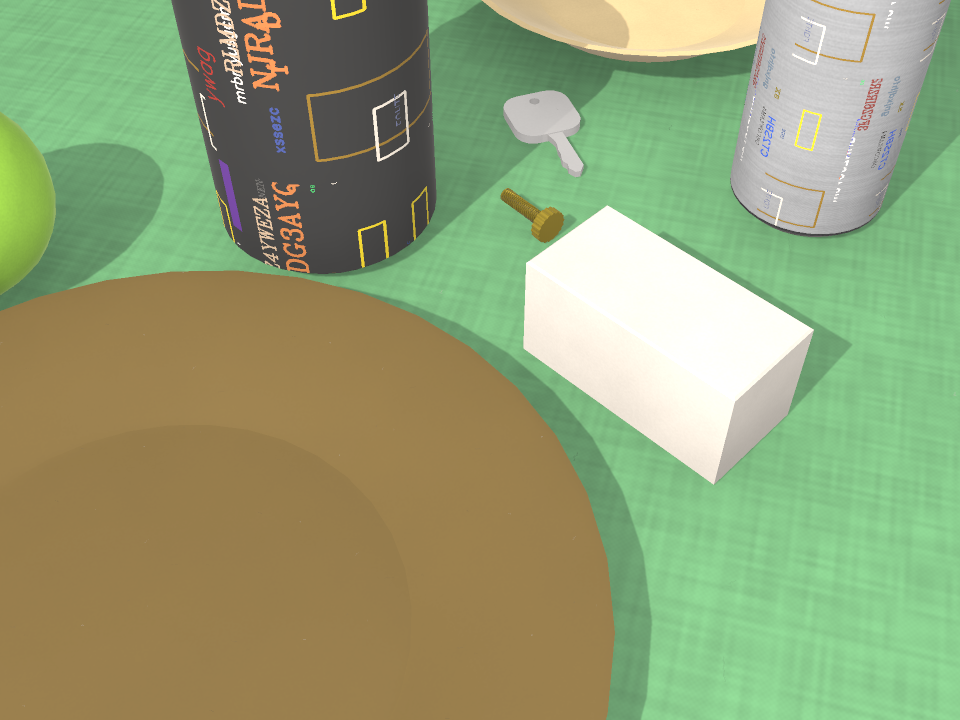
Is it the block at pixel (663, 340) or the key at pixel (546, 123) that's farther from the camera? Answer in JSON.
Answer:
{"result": "key"}
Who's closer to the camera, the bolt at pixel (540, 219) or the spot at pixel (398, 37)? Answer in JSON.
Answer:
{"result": "spot at pixel (398, 37)"}
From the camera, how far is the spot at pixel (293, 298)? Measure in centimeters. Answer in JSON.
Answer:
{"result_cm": 34.3}
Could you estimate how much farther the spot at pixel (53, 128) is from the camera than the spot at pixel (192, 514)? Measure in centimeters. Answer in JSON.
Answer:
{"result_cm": 12.3}
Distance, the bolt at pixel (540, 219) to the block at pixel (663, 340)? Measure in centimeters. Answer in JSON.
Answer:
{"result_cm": 9.0}
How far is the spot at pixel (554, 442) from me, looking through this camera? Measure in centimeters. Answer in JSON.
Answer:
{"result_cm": 30.3}
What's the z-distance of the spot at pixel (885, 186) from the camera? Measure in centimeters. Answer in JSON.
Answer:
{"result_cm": 37.6}
